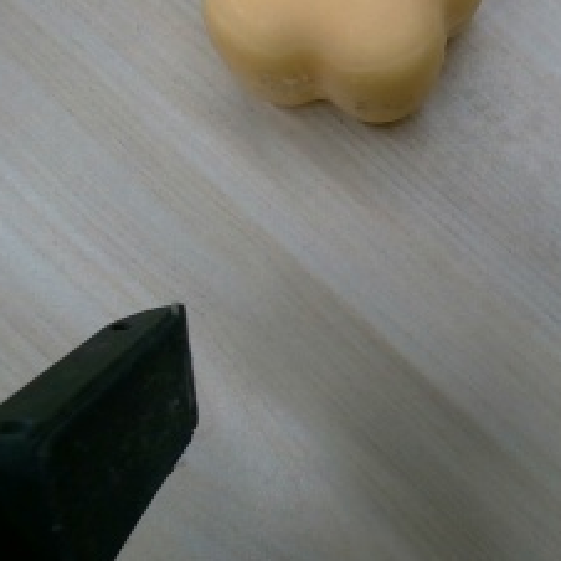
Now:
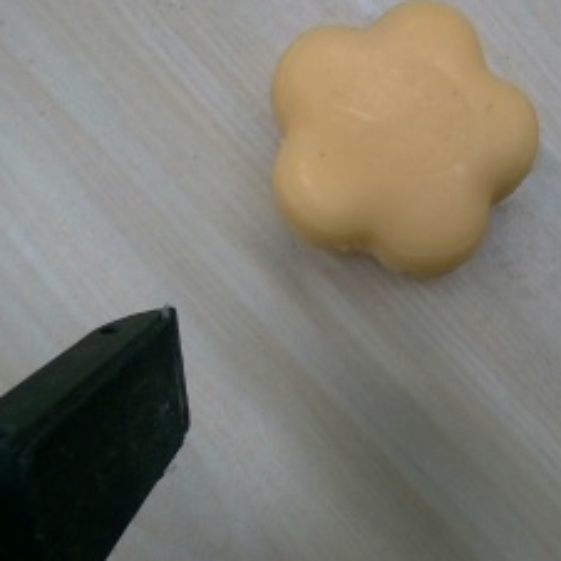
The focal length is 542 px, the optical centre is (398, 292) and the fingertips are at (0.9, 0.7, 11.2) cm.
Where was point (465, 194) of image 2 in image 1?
out of view
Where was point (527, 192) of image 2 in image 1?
[498, 26]
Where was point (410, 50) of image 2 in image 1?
out of view
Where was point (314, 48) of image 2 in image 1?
out of view
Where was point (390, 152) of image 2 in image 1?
out of view
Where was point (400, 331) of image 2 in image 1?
[373, 189]
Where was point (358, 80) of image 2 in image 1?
out of view
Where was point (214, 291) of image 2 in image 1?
[172, 165]
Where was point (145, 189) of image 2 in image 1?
[89, 65]
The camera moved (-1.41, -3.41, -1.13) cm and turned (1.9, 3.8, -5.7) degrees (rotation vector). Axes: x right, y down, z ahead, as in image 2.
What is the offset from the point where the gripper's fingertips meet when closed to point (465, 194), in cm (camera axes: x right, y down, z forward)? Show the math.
Same point in image 1: out of view, so can't triangulate
Estimated depth ≈ 12.0 cm
Right of the camera = (x - centre x) · depth / focal length = (465 - 398) · 12.0 / 542 = 1.5 cm
Down from the camera = (y - centre y) · depth / focal length = (194 - 292) · 12.0 / 542 = -2.2 cm
Offset = (right, down, depth) - fingertips = (1.5, -2.2, 12.0) - (0.9, 0.7, 11.2) = (0.6, -2.9, 0.8) cm
Is that point where the fingertips would close? no
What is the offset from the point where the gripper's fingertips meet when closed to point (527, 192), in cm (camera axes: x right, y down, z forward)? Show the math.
Same point in image 1: (498, 26)
Lens distortion: small
Without the rotation = (498, 26) rotated by (-1.9, -3.8, 5.7) degrees = (484, 60)
Parallax in y = 60 - 192 = -132 px
Pixels from centre = 60 - 292 = -232 px
Depth = (focal length · move down - pixels from centre · move ahead) / parallax = (542 · (-3.41) - (-232) · (-1.13)) / (-132) = (-1848.22 - 262.16) / (-132) = -2110.38 / (-132) = 16.0 cm
Right of the camera = (x - centre x) · depth / focal length = (527 - 398) · 16.0 / 542 = 3.8 cm
Down from the camera = (y - centre y) · depth / focal length = (192 - 292) · 16.0 / 542 = -3.0 cm
Offset = (right, down, depth) - fingertips = (3.8, -3.0, 16.0) - (0.9, 0.7, 11.2) = (2.9, -3.7, 4.8) cm
Is that point where the fingertips would close? no
